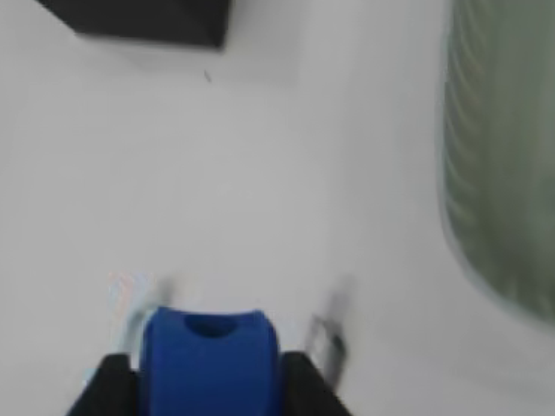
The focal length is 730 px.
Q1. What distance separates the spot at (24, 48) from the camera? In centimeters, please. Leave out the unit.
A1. 34.1

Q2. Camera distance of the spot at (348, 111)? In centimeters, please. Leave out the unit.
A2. 30.3

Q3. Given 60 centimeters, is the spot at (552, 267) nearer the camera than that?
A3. Yes.

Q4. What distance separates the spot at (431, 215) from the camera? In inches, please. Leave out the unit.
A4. 11.5

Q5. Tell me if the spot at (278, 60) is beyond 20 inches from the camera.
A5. No.

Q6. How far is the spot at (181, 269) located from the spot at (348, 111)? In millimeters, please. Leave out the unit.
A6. 96

